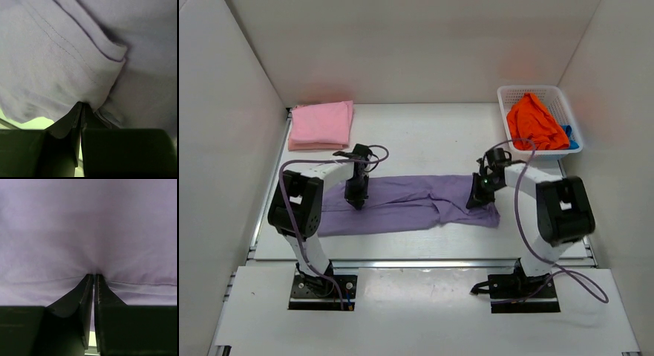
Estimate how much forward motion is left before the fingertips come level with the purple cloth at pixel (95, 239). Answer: 0.6 cm.
